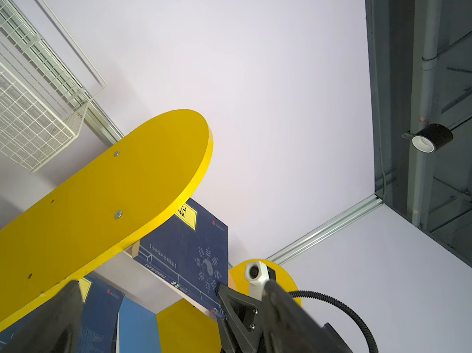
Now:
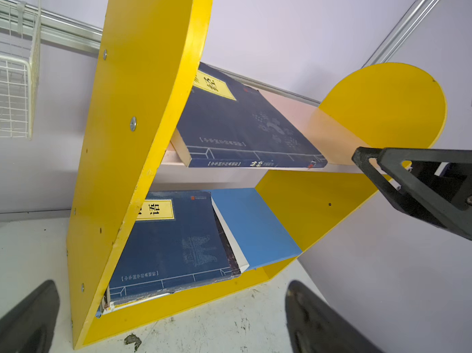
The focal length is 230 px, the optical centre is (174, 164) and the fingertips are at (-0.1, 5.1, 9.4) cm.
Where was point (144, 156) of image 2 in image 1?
[116, 241]
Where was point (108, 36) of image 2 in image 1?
[126, 144]
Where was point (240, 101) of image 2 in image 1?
[197, 232]
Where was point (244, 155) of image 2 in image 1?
[170, 273]
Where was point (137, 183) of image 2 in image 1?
[99, 256]
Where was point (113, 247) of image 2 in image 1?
[39, 296]
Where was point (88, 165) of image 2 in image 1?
[46, 214]
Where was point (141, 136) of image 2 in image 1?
[120, 226]
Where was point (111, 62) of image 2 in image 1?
[119, 160]
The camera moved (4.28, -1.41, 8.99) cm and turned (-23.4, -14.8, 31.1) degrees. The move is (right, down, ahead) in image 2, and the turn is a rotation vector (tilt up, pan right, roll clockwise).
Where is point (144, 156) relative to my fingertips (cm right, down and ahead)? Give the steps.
In image 1: (116, 241)
Lens distortion: small
Corrected for the turn = (116, 241) rotated by (23.4, 14.8, -31.1) degrees = (196, 150)
Parallax in x = 196 - 144 = 52 px
Pixels from centre = 196 - 174 = 22 px
Depth = (focal length × move right - pixels from centre × move ahead) / parallax = (230 × 4.28 - 22 × 8.99) / 52 = (984.4 - 197.78) / 52 = 786.62 / 52 = 15.1 cm
Right of the camera = (x - centre x) × depth / focal length = (144 - 174) × 15.1 / 230 = -2.0 cm
Down from the camera = (y - centre y) × depth / focal length = (156 - 164) × 15.1 / 230 = -0.5 cm
From the fingertips = (right, down, depth) - fingertips = (-2.0, -0.5, 15.1) - (-0.1, 5.1, 9.4) = (-1.9, -5.6, 5.7) cm
Between the fingers? no
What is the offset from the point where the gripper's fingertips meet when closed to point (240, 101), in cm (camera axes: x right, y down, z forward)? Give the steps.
In image 1: (197, 232)
Lens distortion: small, but non-square pixels can throw off triangulation
Depth ≈ 25.8 cm
Right of the camera ≈ 7.4 cm
Down from the camera ≈ -6.6 cm
From the fingertips = (right, down, depth) - fingertips = (7.4, -6.6, 25.8) - (-0.1, 5.1, 9.4) = (7.5, -11.7, 16.4) cm
Between the fingers? no
